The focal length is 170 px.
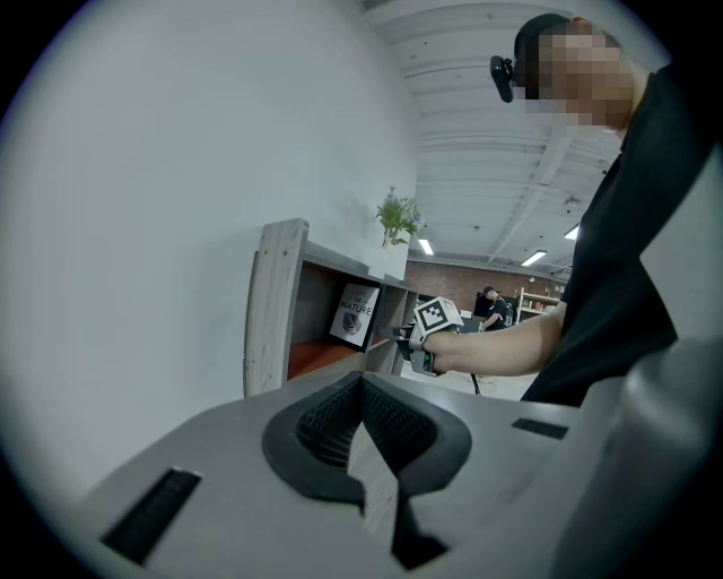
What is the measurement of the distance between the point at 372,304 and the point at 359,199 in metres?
0.376

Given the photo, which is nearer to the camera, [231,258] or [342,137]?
[231,258]

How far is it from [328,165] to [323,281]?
0.332 meters

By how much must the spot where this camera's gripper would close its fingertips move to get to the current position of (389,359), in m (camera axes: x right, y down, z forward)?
(0.124, 0.291, 0.688)

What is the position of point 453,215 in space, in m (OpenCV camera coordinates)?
(1.658, -1.344, 2.748)

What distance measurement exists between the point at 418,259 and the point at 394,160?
4.484 meters

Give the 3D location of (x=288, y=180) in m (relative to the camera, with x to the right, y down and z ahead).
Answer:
(-0.165, -0.245, 0.328)

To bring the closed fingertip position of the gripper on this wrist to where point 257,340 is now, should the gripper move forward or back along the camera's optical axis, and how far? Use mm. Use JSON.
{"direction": "forward", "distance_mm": 171}

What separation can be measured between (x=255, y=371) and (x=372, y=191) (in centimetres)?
69.7

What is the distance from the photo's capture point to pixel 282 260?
256 millimetres

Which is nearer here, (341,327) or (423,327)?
(423,327)

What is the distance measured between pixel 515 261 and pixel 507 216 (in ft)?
8.280

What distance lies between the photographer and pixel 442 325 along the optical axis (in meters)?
0.316

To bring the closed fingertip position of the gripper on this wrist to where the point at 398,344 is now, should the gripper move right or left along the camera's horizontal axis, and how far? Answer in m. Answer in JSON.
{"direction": "right", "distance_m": 0.084}

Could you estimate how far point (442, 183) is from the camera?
2.019 m

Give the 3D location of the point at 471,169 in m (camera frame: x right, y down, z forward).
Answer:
(1.283, -1.413, 1.556)

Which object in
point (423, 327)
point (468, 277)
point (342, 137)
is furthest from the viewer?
point (468, 277)

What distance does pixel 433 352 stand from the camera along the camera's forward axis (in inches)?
12.77

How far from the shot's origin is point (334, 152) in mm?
420

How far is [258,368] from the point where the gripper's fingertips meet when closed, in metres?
0.282

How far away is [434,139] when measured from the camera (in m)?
1.361

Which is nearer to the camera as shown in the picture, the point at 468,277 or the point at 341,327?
the point at 341,327

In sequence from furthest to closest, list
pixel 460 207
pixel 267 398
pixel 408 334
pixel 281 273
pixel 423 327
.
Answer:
1. pixel 460 207
2. pixel 408 334
3. pixel 423 327
4. pixel 281 273
5. pixel 267 398

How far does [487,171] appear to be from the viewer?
1.482 meters

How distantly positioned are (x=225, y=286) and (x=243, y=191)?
17.9 centimetres

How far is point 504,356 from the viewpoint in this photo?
0.823 feet

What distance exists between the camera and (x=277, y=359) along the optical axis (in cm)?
24.7
